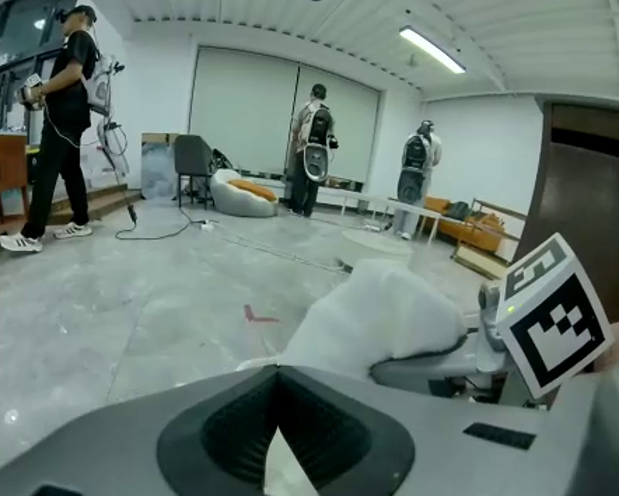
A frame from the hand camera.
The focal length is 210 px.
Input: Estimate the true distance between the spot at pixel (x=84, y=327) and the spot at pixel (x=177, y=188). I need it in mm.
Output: My estimate is 2682 mm.
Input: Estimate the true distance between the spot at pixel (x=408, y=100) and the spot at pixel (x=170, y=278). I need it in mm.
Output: My estimate is 4979 mm.
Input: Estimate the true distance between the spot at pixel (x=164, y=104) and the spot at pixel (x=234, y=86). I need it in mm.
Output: My estimate is 1153 mm.
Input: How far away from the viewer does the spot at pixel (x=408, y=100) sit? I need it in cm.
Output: It's 370 cm away.
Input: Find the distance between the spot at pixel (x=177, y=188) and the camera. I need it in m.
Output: Its depth is about 2.54 m.
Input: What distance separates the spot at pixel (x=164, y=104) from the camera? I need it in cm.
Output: I'd say 247 cm.
